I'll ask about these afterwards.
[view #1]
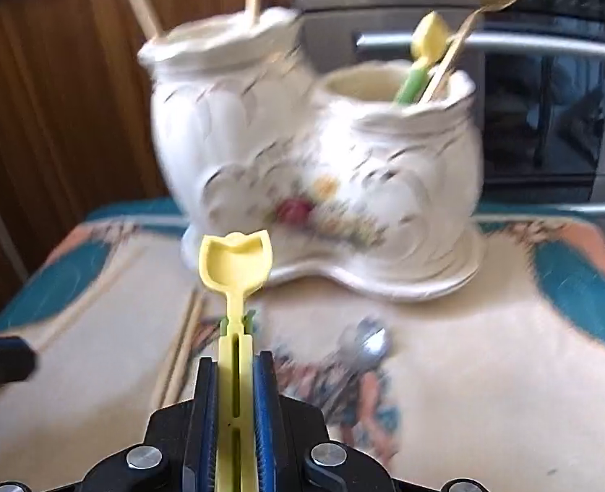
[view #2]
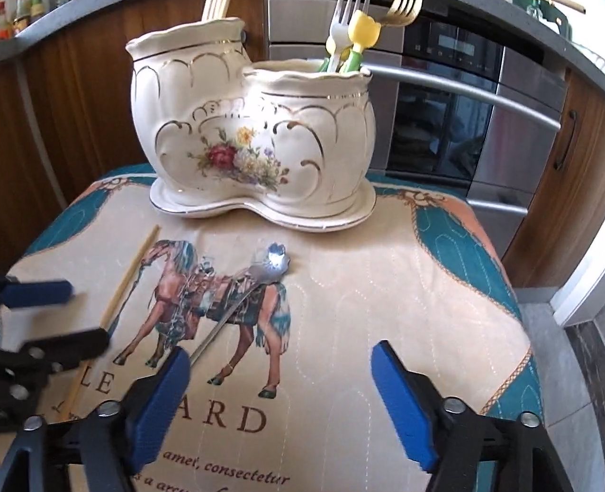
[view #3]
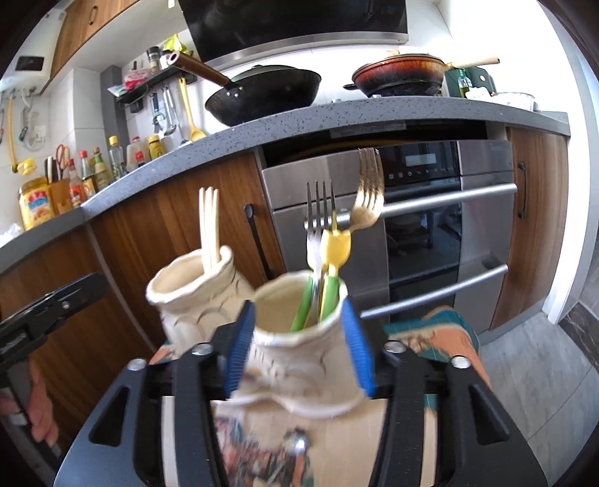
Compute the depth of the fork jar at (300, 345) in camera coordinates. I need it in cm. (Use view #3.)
The z-distance from the camera to the fork jar at (300, 345) is 13.2 centimetres.

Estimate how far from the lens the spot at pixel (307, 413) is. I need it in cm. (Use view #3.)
The camera is separated from the spot at pixel (307, 413) by 16.6 centimetres.

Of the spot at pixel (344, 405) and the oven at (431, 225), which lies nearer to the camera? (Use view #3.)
When the spot at pixel (344, 405) and the oven at (431, 225) are compared by distance to the camera, the closer is the spot at pixel (344, 405).

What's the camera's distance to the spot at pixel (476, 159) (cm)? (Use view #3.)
The depth of the spot at pixel (476, 159) is 36.2 centimetres.

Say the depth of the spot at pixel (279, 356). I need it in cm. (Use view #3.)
The distance from the camera to the spot at pixel (279, 356) comes out to 13.9 centimetres.

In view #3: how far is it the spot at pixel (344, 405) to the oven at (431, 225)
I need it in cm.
The actual distance between the spot at pixel (344, 405) and the oven at (431, 225) is close to 39.2 centimetres.

